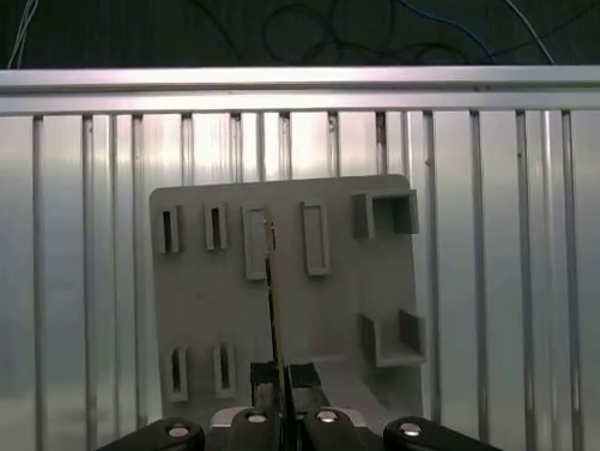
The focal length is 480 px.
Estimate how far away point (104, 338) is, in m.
0.379
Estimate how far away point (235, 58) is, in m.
1.252
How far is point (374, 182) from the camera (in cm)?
38.2
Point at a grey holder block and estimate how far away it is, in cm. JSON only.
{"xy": [314, 208], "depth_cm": 37.1}
